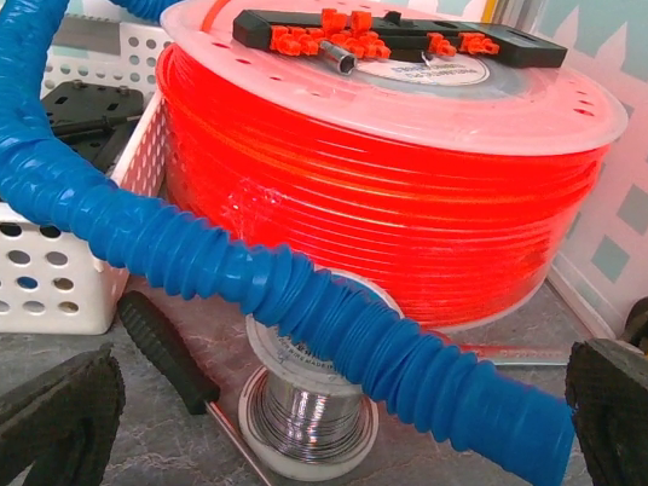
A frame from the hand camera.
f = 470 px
the white perforated basket seen at (19, 277) forward separation from the fingertips along the gripper's pointing direction (millimetres): 92
the white perforated basket seen at (19, 277) lateral offset from jaws (millimetres; use signs: + is right): -134
